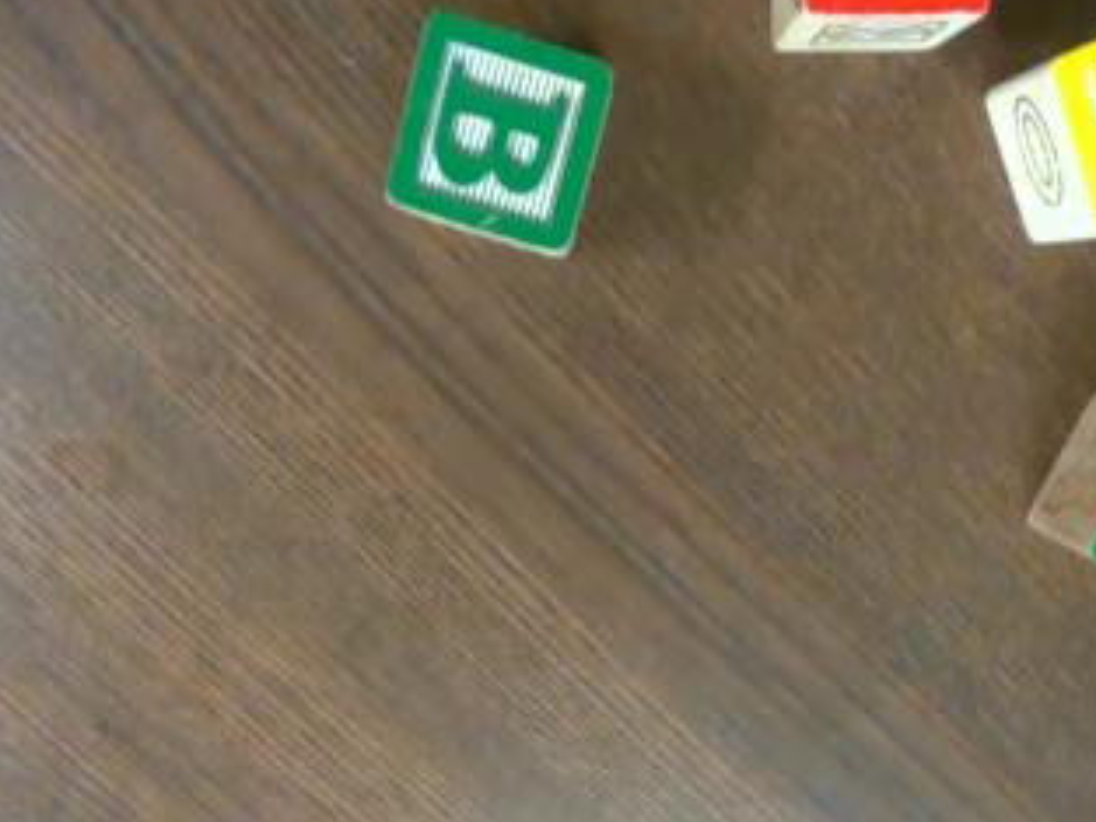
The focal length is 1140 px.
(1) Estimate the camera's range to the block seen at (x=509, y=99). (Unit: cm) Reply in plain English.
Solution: 17.8 cm.
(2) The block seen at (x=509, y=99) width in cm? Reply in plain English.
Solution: Around 3.0 cm, I'd say.
